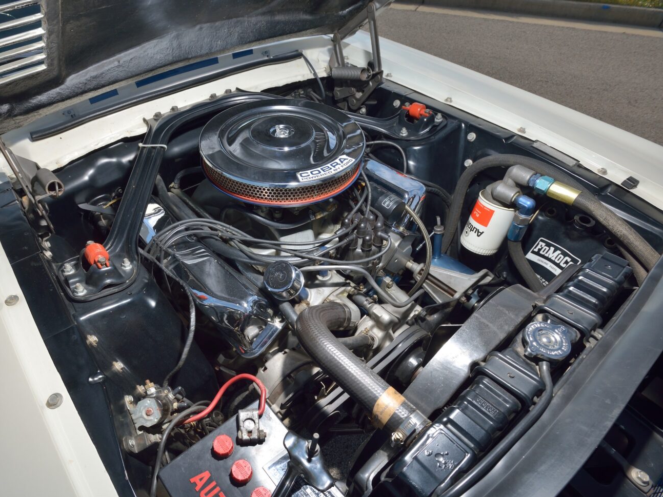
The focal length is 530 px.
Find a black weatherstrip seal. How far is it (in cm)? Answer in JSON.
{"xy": [164, 92], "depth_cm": 137.3}
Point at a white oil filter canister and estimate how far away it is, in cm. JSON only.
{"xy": [486, 226], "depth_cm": 119.5}
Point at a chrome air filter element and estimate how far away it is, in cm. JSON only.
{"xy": [281, 152], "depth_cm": 109.5}
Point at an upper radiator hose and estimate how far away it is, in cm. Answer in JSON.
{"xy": [355, 370], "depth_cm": 81.8}
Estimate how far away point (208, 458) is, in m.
0.830
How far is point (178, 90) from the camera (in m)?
1.395
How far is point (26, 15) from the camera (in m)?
0.978
